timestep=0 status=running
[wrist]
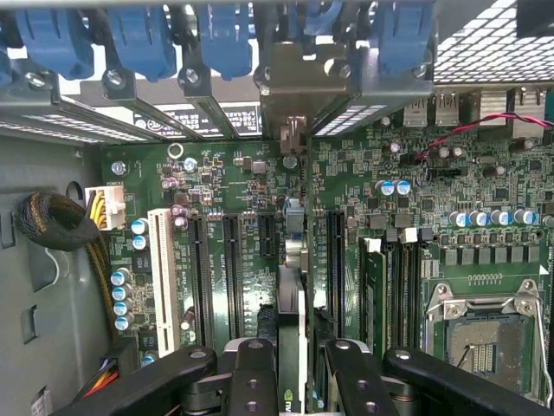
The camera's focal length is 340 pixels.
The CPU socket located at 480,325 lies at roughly 21.4 centimetres from the camera.
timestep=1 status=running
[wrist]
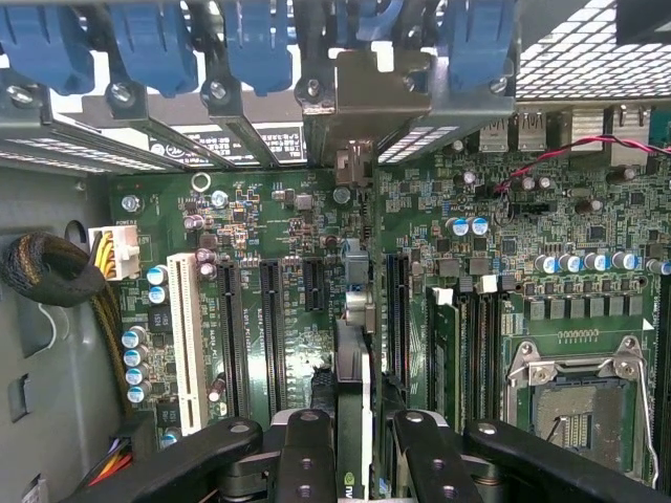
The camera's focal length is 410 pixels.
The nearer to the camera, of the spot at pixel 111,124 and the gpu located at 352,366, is the spot at pixel 111,124.
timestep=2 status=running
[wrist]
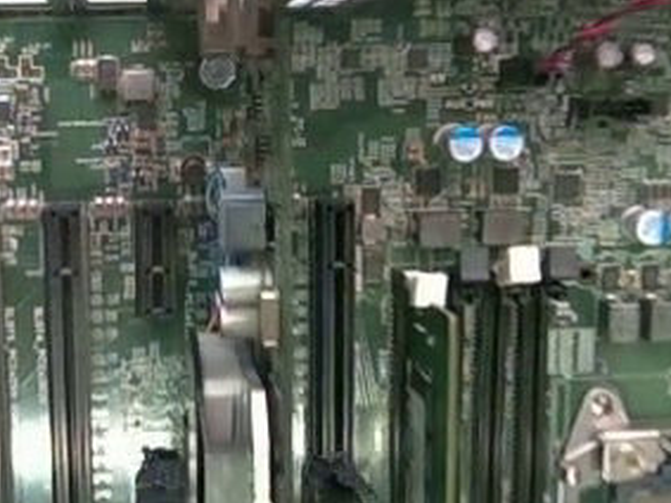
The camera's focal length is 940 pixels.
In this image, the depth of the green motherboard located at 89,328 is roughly 21.4 centimetres.
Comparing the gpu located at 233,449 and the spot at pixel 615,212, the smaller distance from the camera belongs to the gpu located at 233,449.
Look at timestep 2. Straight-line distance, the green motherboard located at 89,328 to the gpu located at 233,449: 7.4 centimetres.
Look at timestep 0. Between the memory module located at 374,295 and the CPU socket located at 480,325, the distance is 8.1 centimetres.
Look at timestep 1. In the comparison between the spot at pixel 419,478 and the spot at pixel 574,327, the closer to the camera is the spot at pixel 419,478.
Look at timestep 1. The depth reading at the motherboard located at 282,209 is 19.9 centimetres.
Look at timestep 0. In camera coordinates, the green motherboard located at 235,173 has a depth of 20.2 centimetres.
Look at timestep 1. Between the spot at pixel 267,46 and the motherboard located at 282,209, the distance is 12.5 centimetres.
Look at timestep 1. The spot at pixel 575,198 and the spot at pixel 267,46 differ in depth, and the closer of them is the spot at pixel 267,46.
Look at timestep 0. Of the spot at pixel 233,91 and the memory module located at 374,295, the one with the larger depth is the memory module located at 374,295.
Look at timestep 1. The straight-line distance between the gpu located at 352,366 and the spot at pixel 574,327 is 14.2 centimetres.
